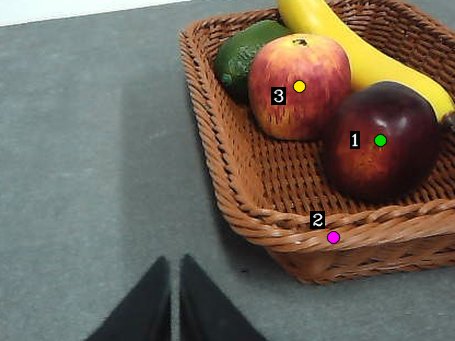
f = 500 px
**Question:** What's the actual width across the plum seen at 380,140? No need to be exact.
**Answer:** About 6 centimeters

